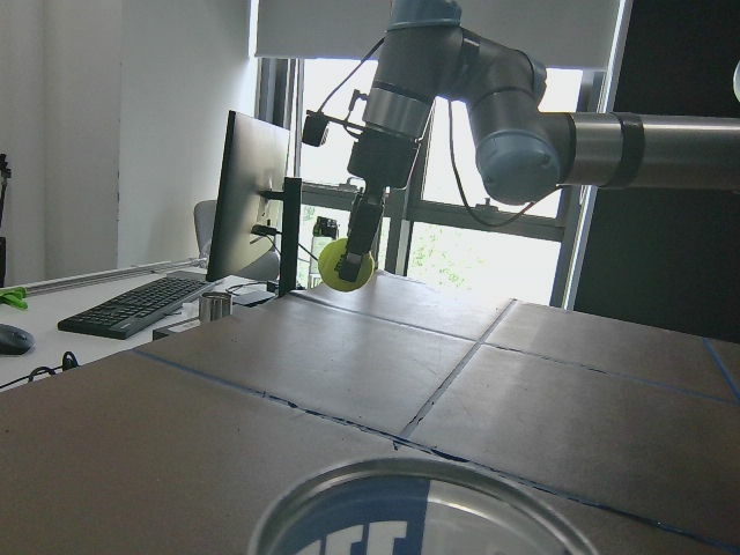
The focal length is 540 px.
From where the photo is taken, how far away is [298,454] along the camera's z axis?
1.740ft

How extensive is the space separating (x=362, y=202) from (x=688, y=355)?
2.484ft

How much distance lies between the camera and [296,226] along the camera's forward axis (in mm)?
1240

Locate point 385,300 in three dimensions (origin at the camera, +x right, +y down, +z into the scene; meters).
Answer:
(0.033, 0.042, 1.166)

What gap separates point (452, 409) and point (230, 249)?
58.8cm

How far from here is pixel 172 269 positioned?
5.420 ft

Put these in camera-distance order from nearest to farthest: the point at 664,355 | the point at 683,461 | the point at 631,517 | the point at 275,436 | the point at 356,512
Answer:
the point at 356,512 → the point at 631,517 → the point at 275,436 → the point at 683,461 → the point at 664,355

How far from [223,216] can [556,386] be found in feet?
2.082

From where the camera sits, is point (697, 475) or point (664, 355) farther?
point (664, 355)

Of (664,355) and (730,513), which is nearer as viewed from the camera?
(730,513)

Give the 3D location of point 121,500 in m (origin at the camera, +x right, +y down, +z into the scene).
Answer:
(-0.201, 0.178, 0.434)

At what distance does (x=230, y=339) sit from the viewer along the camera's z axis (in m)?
0.819

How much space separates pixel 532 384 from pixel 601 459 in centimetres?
20.0

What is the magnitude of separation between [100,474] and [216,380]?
0.219 meters

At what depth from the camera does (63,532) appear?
39.0 centimetres

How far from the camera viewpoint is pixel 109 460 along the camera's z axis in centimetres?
48.3

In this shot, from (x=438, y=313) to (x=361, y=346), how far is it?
289 mm

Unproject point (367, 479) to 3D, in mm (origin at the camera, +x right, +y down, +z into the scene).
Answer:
(-3, 186, 504)

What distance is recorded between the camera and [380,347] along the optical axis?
2.833 ft

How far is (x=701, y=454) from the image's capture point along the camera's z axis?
2.051 ft

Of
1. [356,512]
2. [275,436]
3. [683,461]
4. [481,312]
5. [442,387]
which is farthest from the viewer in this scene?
[481,312]

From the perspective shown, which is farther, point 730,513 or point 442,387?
point 442,387

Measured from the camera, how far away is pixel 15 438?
0.499 m
